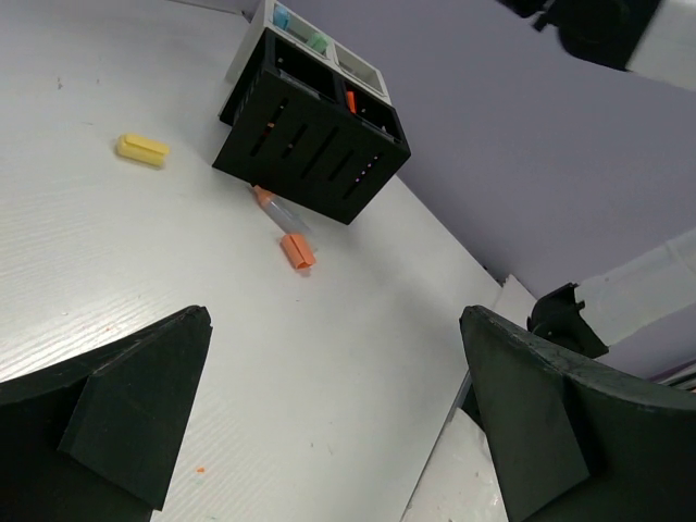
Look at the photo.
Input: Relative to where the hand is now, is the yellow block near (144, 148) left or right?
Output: left
